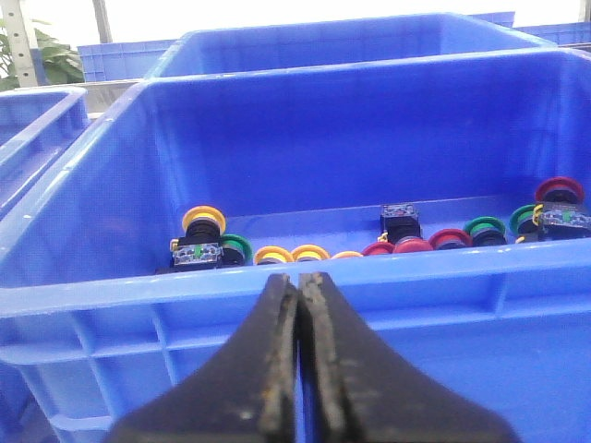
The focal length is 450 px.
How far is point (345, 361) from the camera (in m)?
0.072
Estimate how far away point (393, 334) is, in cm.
18.2
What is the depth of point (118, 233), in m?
0.326
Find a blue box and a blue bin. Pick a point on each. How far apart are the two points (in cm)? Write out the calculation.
Blue box: at (426, 34), depth ≈ 70.4 cm
Blue bin: at (298, 151), depth ≈ 45.9 cm
Difference across the image ≈ 28.6 cm
Depth difference = 70.4 − 45.9 = 24.5 cm
Distance = √(difference across the image² + depth difference²) = √(28.6² + 24.5²) = 37.7 cm
